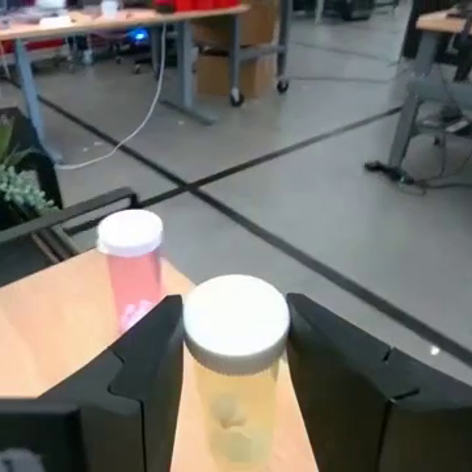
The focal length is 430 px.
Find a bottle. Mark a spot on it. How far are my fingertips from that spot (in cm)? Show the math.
Where the fingertips would meet: at (231, 311), depth ≈ 10.9 cm
Bottle: at (131, 227), depth ≈ 17.8 cm
Ahead = object depth - fingertip depth = 17.8 - 10.9 = 6.9 cm
Right of the fingertips ≈ -3.5 cm
Down from the fingertips ≈ -2.3 cm
Total distance = sqrt(ahead^2 + right^2 + down^2) = sqrt(6.9^2 + (-3.5)^2 + (-2.3)^2) = 8.1 cm
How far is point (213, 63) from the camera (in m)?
3.419
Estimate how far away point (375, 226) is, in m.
2.071
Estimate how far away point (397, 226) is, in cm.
206.7
